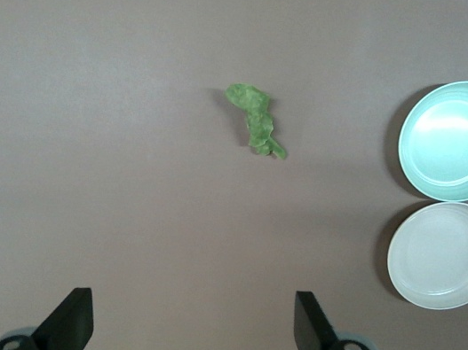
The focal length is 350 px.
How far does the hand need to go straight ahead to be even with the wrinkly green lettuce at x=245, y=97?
37.4 centimetres along the approach axis.

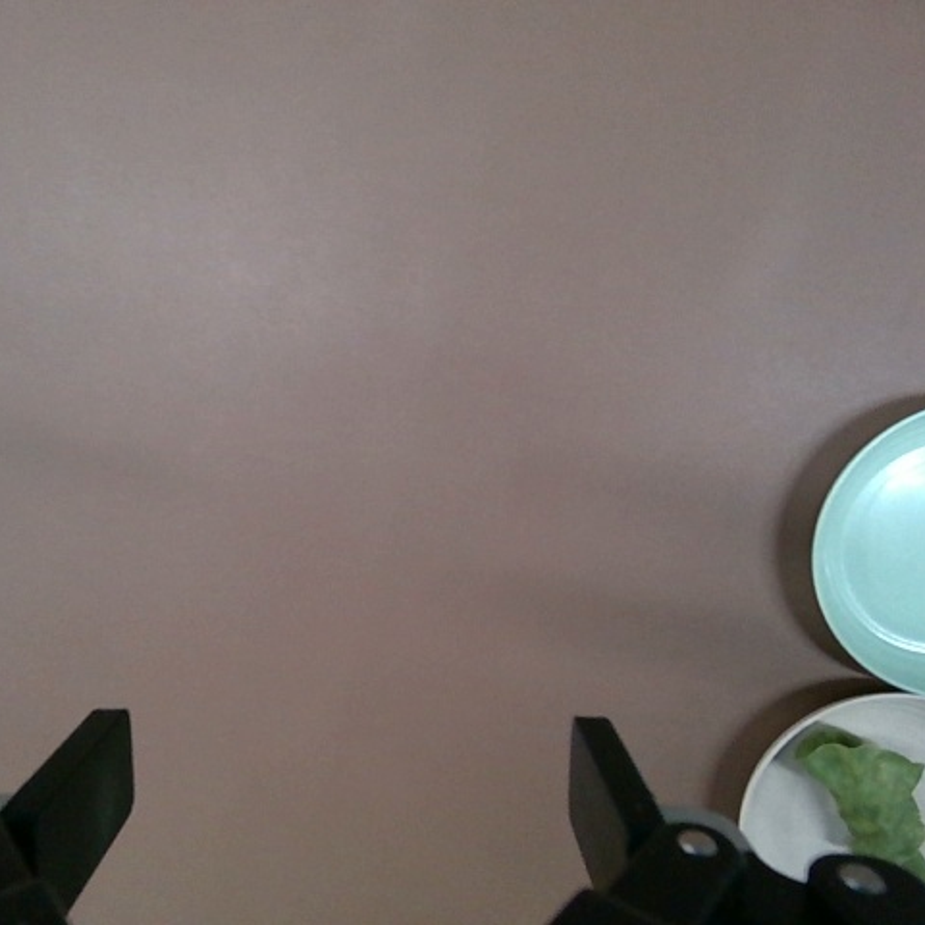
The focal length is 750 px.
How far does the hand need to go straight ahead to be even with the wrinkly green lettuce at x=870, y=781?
28.5 centimetres along the approach axis.

